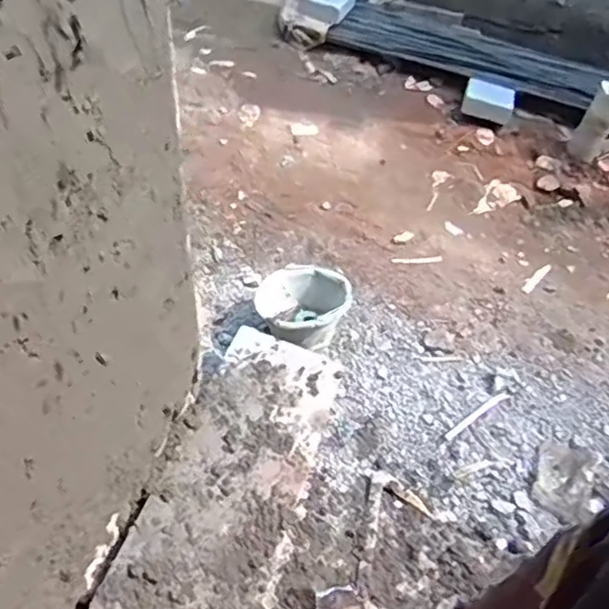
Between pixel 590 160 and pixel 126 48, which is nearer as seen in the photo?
pixel 126 48

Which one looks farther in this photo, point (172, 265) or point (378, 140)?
point (378, 140)

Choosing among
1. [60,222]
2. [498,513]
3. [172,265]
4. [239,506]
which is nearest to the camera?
[60,222]

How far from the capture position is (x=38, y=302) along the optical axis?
71.2 cm

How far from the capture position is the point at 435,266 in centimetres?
202.4

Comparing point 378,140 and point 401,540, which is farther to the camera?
point 378,140

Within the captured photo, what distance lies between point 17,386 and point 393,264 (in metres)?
1.466

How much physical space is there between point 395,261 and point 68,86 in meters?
1.494

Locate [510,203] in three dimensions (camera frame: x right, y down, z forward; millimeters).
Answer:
(740, -364, 2289)

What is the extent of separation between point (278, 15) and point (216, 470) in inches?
79.65

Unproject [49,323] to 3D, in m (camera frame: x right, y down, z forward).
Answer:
(-0.300, 0.022, 0.752)

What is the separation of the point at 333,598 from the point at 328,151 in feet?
5.067

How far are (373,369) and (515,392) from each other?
0.387m

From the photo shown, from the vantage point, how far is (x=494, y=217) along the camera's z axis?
2238 mm

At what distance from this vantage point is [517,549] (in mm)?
1458

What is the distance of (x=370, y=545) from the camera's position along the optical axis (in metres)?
1.431

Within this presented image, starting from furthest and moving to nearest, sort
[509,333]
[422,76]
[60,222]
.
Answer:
[422,76], [509,333], [60,222]

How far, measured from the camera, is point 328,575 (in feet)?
4.555

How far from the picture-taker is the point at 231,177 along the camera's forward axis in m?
2.212

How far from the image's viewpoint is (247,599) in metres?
1.260

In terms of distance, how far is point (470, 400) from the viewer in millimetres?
1712

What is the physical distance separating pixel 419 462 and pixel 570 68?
172.0cm

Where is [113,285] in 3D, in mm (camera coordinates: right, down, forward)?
(-269, -26, 897)
